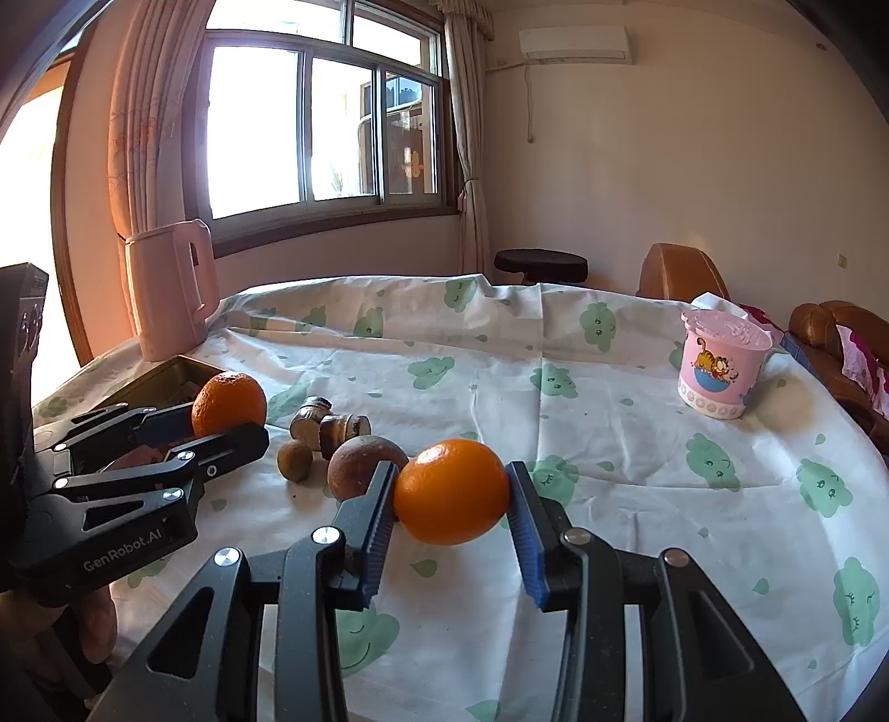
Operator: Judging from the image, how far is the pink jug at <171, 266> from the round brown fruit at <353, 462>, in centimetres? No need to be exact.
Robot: 49
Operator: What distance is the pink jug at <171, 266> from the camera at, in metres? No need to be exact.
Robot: 0.38
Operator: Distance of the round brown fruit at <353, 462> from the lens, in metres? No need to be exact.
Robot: 0.17
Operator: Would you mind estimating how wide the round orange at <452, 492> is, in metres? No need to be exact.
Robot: 0.04
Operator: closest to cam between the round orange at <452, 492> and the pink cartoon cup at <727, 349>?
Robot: round orange
